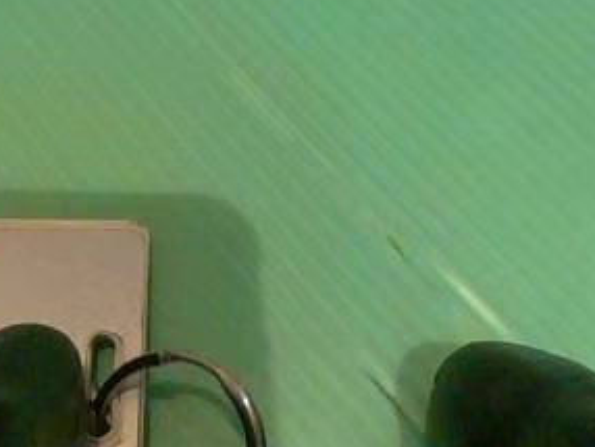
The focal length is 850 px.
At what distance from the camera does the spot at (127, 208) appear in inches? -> 4.8
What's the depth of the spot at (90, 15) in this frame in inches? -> 5.5
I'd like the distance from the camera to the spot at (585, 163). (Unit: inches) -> 5.2
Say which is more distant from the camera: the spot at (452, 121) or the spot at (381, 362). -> spot at (452, 121)
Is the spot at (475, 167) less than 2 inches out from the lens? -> No
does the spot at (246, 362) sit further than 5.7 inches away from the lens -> No
